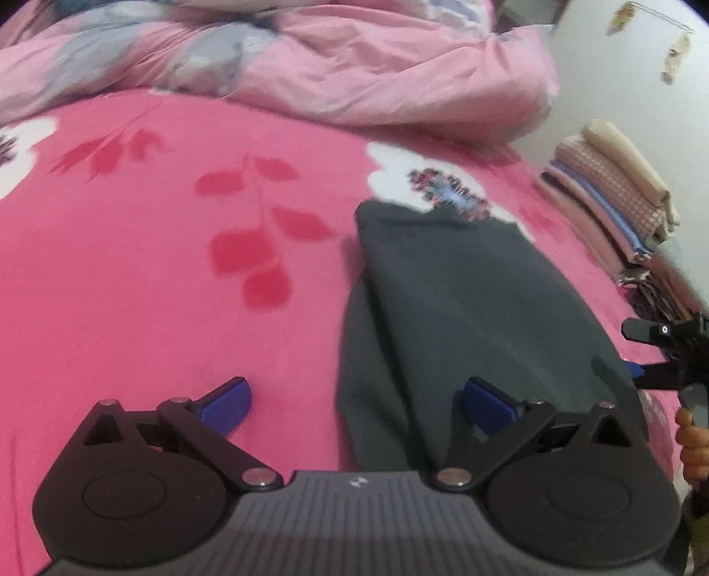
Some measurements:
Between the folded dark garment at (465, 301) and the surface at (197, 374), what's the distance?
0.159m

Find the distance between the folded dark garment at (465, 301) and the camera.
0.201m

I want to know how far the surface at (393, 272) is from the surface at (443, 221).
0.083m

